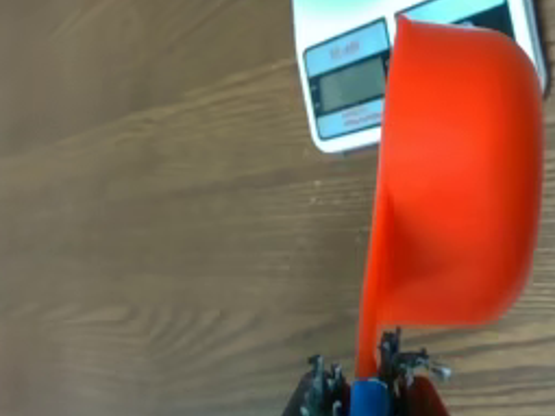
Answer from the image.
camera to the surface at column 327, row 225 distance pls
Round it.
Approx. 43 cm
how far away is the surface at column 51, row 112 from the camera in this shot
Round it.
Approx. 75 cm
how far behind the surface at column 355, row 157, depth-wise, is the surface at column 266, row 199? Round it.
Approx. 7 cm
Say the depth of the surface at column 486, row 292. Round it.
Approx. 11 cm
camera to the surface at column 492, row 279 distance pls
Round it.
Approx. 11 cm
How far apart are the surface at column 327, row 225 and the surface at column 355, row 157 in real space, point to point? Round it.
Approx. 5 cm
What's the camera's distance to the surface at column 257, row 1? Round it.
Approx. 48 cm
